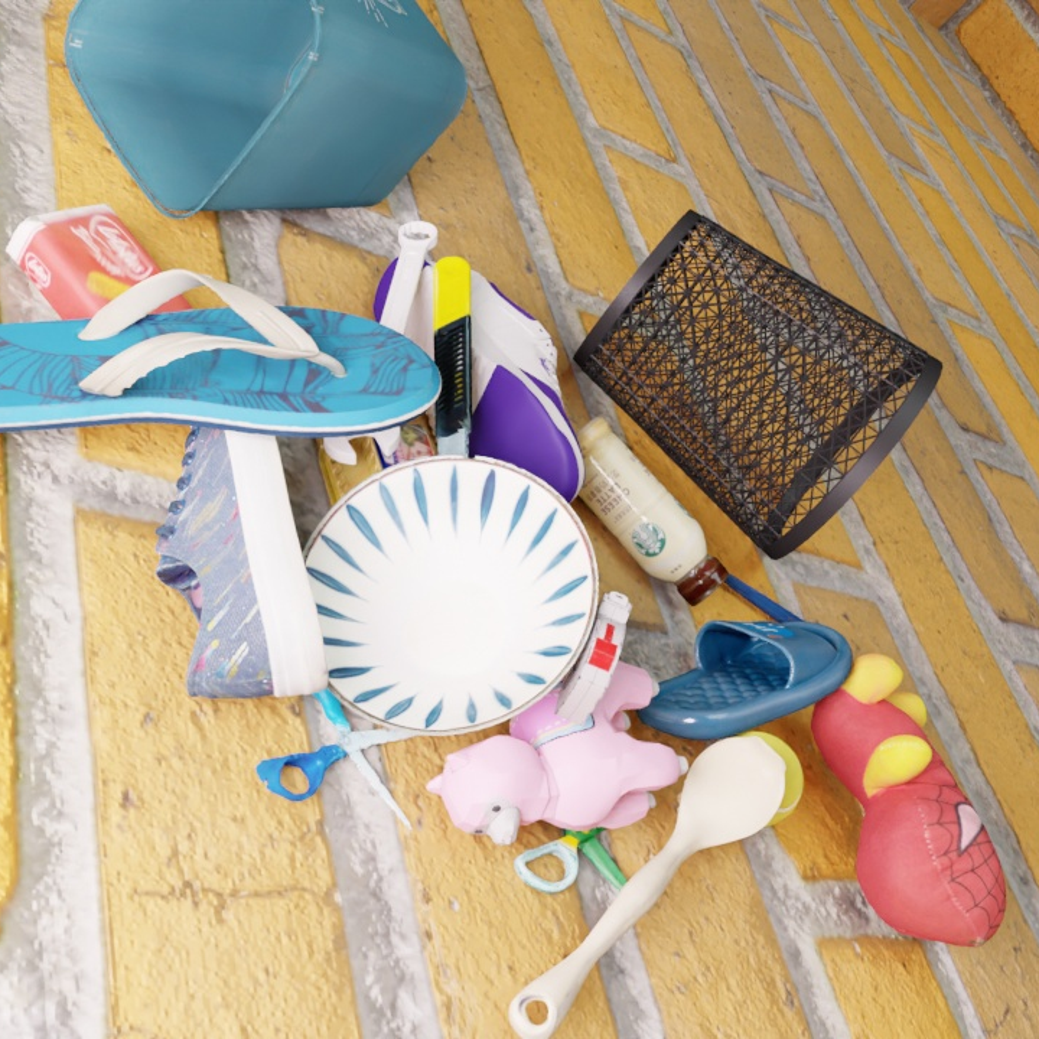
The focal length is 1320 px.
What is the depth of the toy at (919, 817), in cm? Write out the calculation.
Opposite edges: (853, 660), (991, 936)
Actual size parallel to the image plane ≈ 22.8 cm
Apparent size = sqrt((991 - 853)^2 + (936 - 660)^2) = 309 px
Distance from the camera = focal length * actual size / apparent size = 1320 * 22.8 / 309 = 97.4 cm
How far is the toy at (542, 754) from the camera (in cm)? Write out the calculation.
Opposite edges: (427, 786), (658, 687)
Actual size parallel to the image plane ≈ 15.1 cm
Apparent size = sqrt((658 - 427)^2 + (786 - 687)^2) = 251 px
Distance from the camera = focal length * actual size / apparent size = 1320 * 15.1 / 251 = 79.4 cm
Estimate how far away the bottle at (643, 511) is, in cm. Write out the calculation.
Opposite edges: (577, 432), (717, 587)
Actual size parallel to the image plane ≈ 16.4 cm
Apparent size = sqrt((717 - 577)^2 + (587 - 432)^2) = 209 px
Distance from the camera = focal length * actual size / apparent size = 1320 * 16.4 / 209 = 103.6 cm
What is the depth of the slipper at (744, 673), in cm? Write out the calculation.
Opposite edges: (660, 682), (843, 682)
Actual size parallel to the image plane ≈ 13.2 cm
Apparent size = 843 - 660 = 183 px
Distance from the camera = focal length * actual size / apparent size = 1320 * 13.2 / 183 = 95.2 cm
